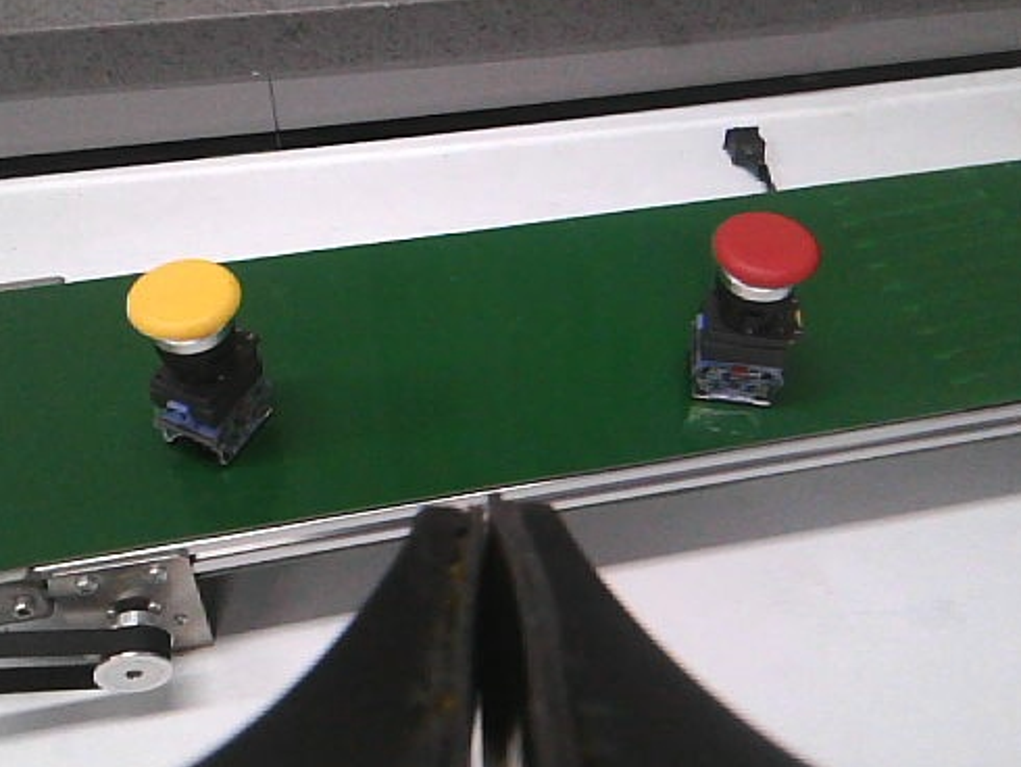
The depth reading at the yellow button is 34.7cm.
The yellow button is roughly 3.7cm across.
